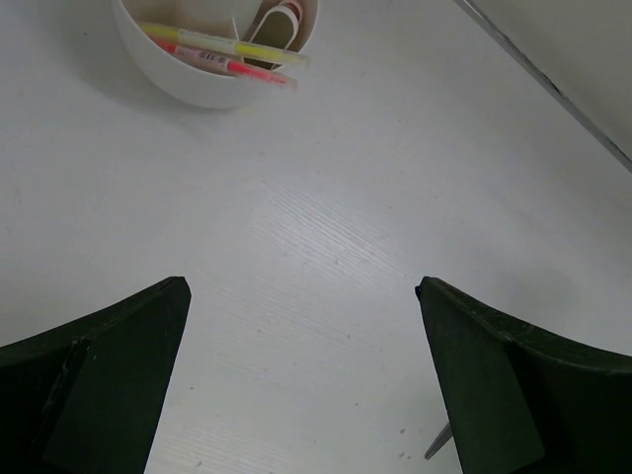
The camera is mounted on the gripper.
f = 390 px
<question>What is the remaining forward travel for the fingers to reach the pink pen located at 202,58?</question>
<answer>Roughly 0.192 m.</answer>
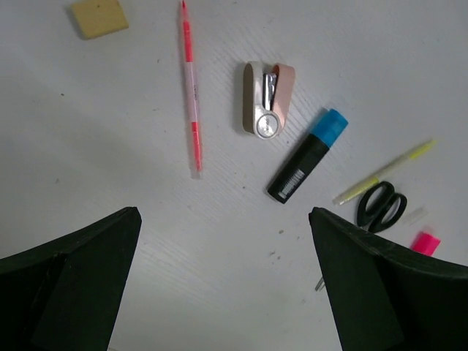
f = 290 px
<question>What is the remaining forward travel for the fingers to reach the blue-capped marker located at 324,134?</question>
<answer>Roughly 0.127 m.</answer>
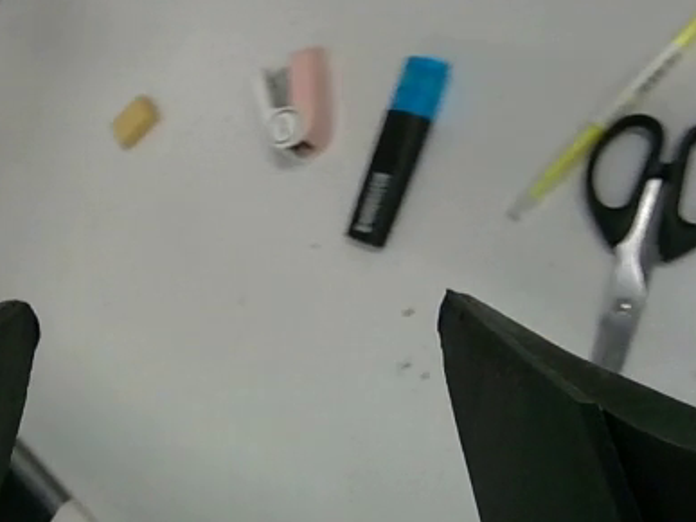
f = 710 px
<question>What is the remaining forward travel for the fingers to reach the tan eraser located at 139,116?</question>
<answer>Roughly 0.302 m.</answer>
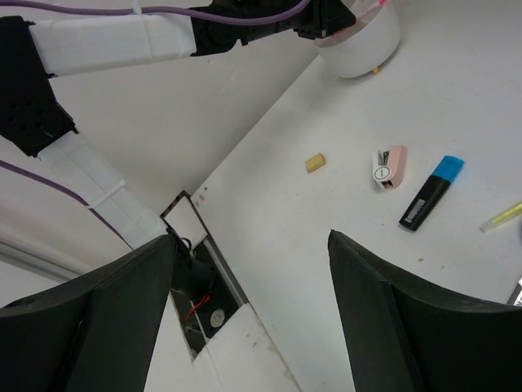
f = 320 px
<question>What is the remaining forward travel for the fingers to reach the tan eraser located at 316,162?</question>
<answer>Roughly 0.323 m.</answer>
